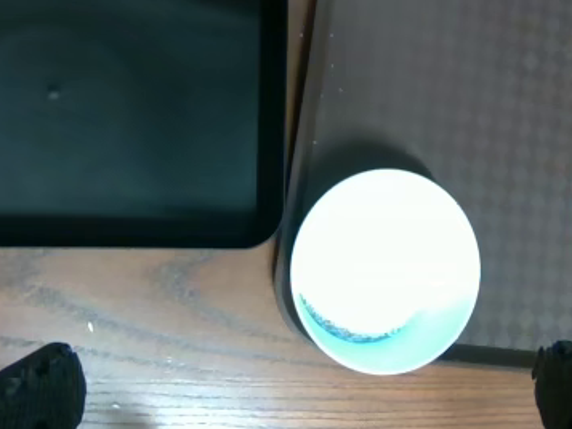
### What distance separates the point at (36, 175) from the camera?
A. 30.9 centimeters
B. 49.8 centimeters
A. 30.9 centimeters

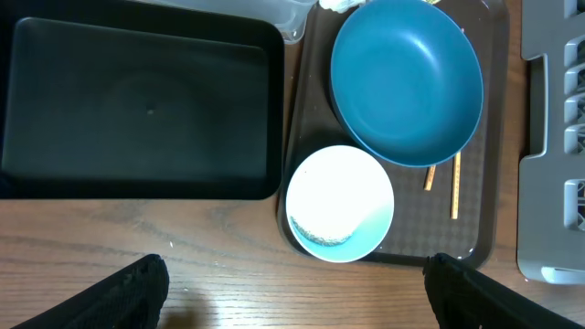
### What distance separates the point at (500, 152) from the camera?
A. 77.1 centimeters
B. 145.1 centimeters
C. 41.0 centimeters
C. 41.0 centimeters

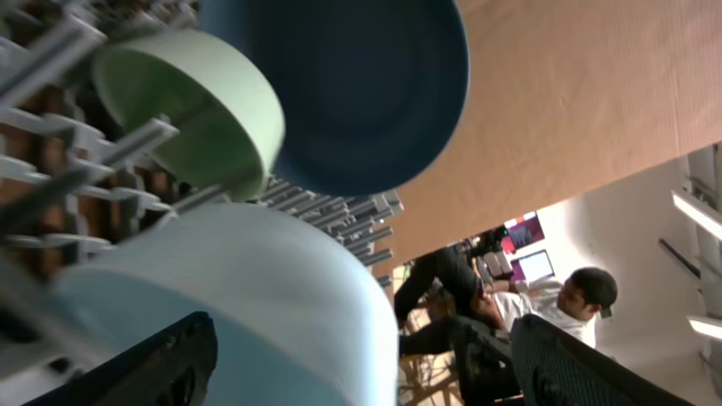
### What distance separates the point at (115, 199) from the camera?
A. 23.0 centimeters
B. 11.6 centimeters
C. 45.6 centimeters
A. 23.0 centimeters

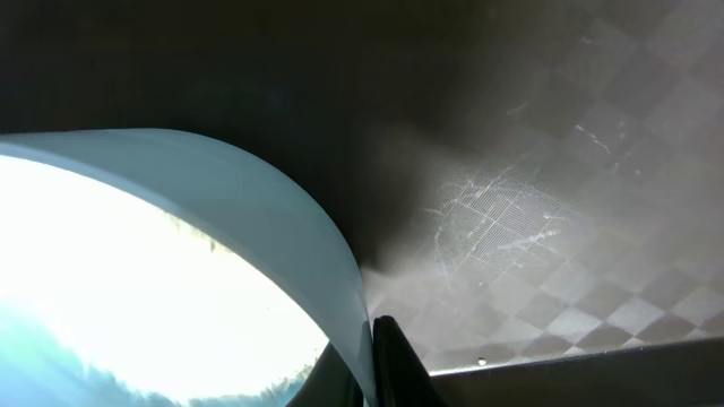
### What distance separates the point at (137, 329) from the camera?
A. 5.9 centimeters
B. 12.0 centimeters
B. 12.0 centimeters

